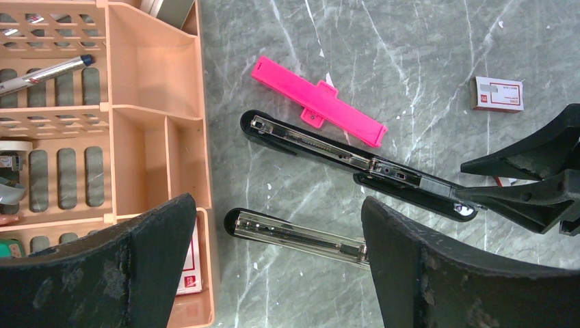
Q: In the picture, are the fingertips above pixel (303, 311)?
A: yes
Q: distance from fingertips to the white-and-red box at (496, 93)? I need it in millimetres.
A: around 358 millimetres
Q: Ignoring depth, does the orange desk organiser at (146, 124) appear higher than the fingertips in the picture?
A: yes
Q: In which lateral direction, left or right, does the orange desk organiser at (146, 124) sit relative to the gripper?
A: left
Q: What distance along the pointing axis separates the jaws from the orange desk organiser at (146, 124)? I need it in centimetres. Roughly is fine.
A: around 11 centimetres
